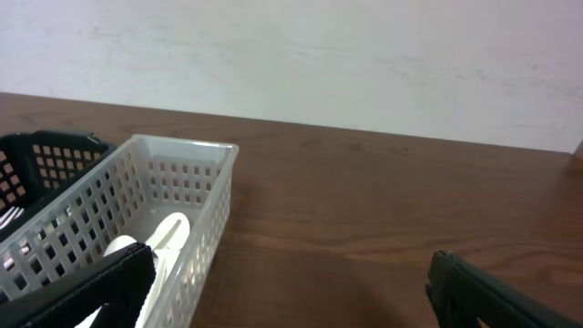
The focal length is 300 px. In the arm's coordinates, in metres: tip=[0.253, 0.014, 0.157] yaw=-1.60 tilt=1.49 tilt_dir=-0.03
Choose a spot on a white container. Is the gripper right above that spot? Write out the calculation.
White container: at (162, 177)
Going straight down, the gripper lands: below the picture
Gap right in the picture: about -0.149 m
Gap up in the picture: about 0.229 m
Picture right, in the arm's axes = (cos(yaw), sin(yaw)) = (cos(-1.60), sin(-1.60)) = (-0.029, -1.000)
Picture up, in the arm's axes = (-sin(yaw), cos(yaw)) = (1.000, -0.029)
Move = gap right * picture right + gap up * picture up = -0.149 * (-0.029, -1.000) + 0.229 * (1.000, -0.029) = (0.233, 0.142) m
Target = tip + move = (0.253, 0.014) + (0.233, 0.142) = (0.486, 0.156) m
Distance to move = sqrt(0.233^2 + 0.142^2) = 0.273 m
Lined up (within 0.02 m)? 0.273 >= 0.02, so no
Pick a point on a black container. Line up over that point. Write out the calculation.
Black container: at (47, 158)
Going straight down, the gripper lands: below the picture
Gap right in the picture: about -0.271 m
Gap up in the picture: about 0.220 m
Picture right, in the arm's axes = (cos(yaw), sin(yaw)) = (cos(-1.60), sin(-1.60)) = (-0.029, -1.000)
Picture up, in the arm's axes = (-sin(yaw), cos(yaw)) = (1.000, -0.029)
Move = gap right * picture right + gap up * picture up = -0.271 * (-0.029, -1.000) + 0.220 * (1.000, -0.029) = (0.228, 0.265) m
Target = tip + move = (0.253, 0.014) + (0.228, 0.265) = (0.481, 0.279) m
Distance to move = sqrt(0.228^2 + 0.265^2) = 0.350 m
Lined up before the move (within 0.02 m)? 0.350 >= 0.02, so no
